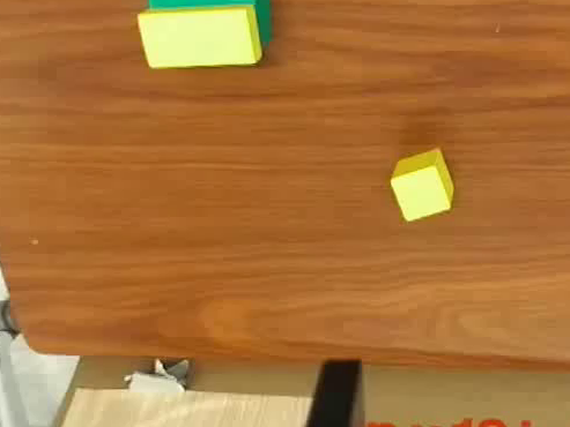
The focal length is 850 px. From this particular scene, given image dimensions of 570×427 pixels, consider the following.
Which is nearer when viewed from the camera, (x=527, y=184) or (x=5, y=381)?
(x=527, y=184)

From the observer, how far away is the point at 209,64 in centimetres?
48.4

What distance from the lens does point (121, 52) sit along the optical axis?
0.549 meters

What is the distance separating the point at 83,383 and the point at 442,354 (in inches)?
11.11

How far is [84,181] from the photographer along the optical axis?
1.964 feet

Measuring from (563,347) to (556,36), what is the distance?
0.696 feet

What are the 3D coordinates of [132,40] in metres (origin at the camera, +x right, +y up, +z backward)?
(-0.086, 0.101, -0.544)

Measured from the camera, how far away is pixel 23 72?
57.4 cm

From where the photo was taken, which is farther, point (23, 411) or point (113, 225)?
point (23, 411)

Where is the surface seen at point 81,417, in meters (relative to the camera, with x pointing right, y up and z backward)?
(-0.150, -0.155, -0.670)

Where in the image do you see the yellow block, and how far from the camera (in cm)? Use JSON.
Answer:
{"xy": [199, 39], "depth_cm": 48.0}

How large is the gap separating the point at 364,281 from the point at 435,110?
0.131 m

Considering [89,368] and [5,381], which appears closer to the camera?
[89,368]

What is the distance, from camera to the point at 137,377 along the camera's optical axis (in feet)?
2.193

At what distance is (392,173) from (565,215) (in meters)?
0.111

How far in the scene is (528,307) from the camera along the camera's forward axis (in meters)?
0.543

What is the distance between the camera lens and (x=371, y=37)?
49.8 cm

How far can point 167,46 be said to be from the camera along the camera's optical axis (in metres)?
0.486
